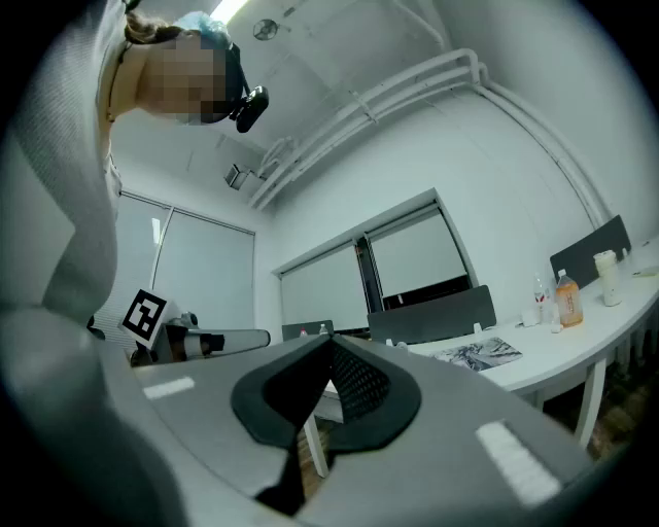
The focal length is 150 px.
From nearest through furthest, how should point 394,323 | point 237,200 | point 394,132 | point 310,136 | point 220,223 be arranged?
point 394,323, point 394,132, point 310,136, point 220,223, point 237,200

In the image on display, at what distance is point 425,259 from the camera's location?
1.12 meters

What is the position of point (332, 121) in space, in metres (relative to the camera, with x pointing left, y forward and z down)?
(0.002, 1.258, -1.411)

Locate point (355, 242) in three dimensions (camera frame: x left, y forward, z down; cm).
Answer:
(-23.8, 154.6, -19.2)

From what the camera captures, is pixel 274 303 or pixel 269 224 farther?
pixel 269 224

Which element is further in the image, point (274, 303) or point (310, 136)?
point (274, 303)

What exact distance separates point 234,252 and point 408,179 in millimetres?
2129

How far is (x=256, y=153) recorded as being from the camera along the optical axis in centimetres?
257.7

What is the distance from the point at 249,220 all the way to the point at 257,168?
1.23 meters

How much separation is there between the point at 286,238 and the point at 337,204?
0.87 m

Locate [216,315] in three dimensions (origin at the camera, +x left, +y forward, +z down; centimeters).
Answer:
(130.5, 146.8, 61.2)

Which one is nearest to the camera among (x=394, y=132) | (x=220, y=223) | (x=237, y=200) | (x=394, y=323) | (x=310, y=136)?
(x=394, y=323)

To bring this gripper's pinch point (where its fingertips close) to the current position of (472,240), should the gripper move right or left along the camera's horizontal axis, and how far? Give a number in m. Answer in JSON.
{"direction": "right", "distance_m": 0.887}

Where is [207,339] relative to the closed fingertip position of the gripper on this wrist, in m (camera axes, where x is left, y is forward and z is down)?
(0.127, 0.023, 0.030)

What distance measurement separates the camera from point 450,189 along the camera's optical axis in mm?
903

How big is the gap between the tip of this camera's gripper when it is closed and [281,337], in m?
2.14

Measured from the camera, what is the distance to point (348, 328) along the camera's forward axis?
1.38m

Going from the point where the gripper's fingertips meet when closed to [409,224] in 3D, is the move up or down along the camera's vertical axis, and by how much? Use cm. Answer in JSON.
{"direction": "up", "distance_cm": 37.1}

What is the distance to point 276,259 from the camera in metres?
2.12

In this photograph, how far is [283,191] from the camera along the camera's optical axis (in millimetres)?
2444

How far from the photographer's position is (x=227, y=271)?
67.56 inches

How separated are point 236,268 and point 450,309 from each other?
7.226 ft

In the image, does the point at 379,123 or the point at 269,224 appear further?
the point at 269,224

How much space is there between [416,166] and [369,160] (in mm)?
530

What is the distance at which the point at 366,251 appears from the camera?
4.918 feet

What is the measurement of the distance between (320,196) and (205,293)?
176.8 centimetres

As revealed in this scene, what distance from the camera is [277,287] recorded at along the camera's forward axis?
2.13 m
